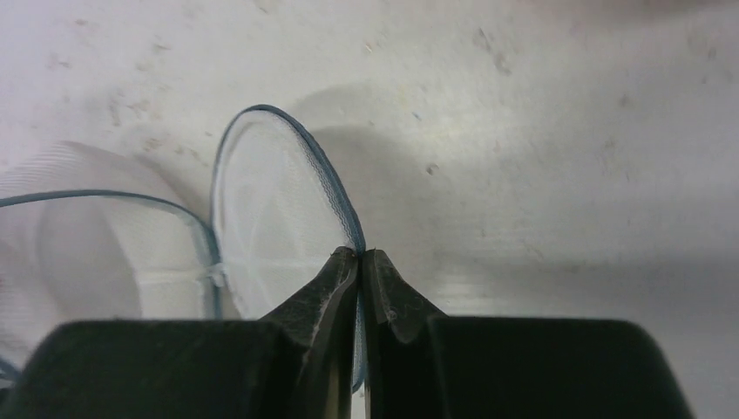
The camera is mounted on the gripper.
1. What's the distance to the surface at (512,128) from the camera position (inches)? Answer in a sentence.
The surface at (512,128) has a depth from the camera of 7.7 in.
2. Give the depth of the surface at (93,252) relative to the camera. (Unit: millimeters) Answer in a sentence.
Measured from the camera, the surface at (93,252) is 343 mm away.
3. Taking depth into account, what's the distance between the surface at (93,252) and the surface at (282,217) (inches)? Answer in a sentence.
The surface at (93,252) and the surface at (282,217) sit about 8.8 in from each other.
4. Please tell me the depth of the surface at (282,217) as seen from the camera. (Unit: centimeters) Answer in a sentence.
In this image, the depth of the surface at (282,217) is roughly 24.1 cm.
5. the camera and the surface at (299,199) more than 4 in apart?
yes
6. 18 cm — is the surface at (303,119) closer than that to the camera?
no
